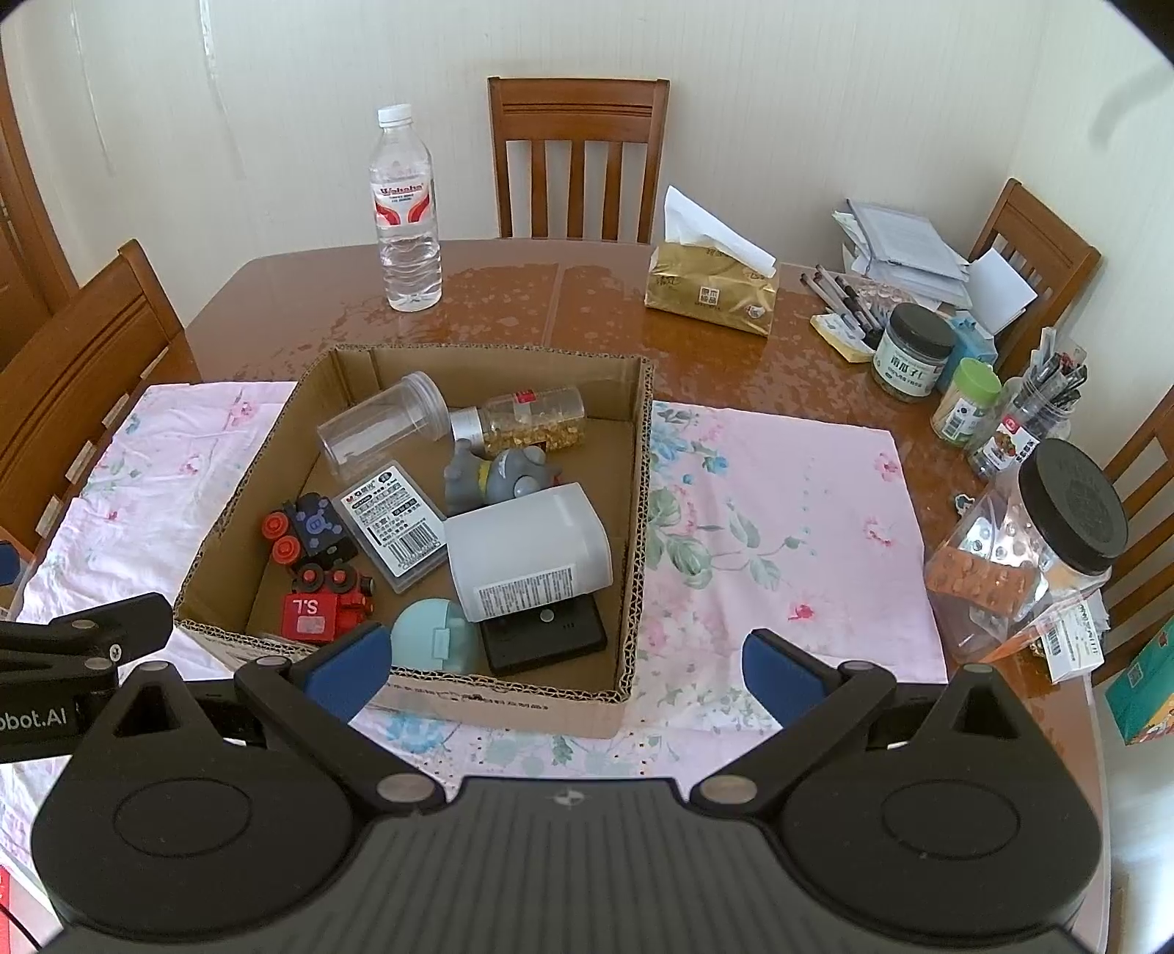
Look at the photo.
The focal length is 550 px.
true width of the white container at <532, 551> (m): 0.082
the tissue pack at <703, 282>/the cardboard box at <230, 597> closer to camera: cardboard box
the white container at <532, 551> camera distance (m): 0.281
